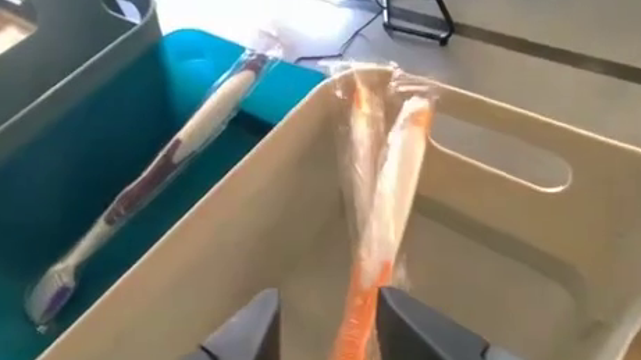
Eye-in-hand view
Operator: find the forward offset of the cream plastic bin at x=562, y=270 from the fingertips along the gripper's axis
[cm] Digits only.
Robot: 7.5
Operator: How far past the fingertips, in the pointing direction, is the wrapped orange-handled toothbrush at x=374, y=241? [cm] Digits only.
Robot: 5.1
Operator: How far to the left or right of where the gripper is pointing is the wrapped orange-handled toothbrush at x=374, y=241? [cm]
Robot: 1.8 right
Operator: how far left-right is the cream plastic bin at x=562, y=270 relative to the hand
[cm]
Robot: 10.3 right
